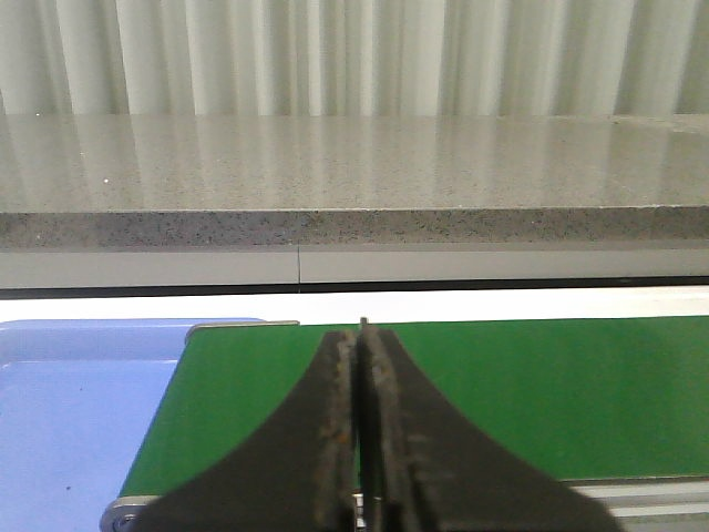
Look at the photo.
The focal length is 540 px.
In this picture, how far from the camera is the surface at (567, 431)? About 290 millimeters.
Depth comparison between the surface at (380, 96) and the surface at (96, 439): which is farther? The surface at (380, 96), by depth.
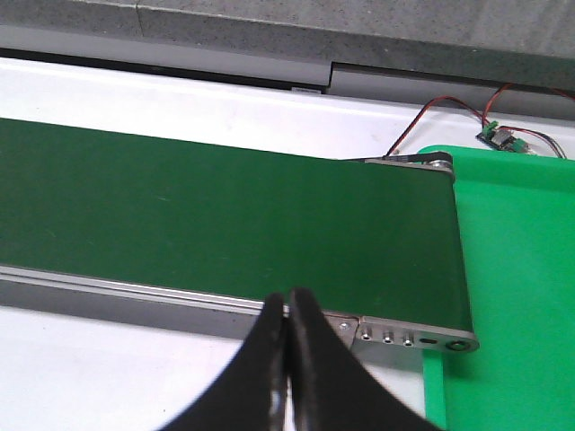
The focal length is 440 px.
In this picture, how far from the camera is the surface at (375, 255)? About 334 millimeters.
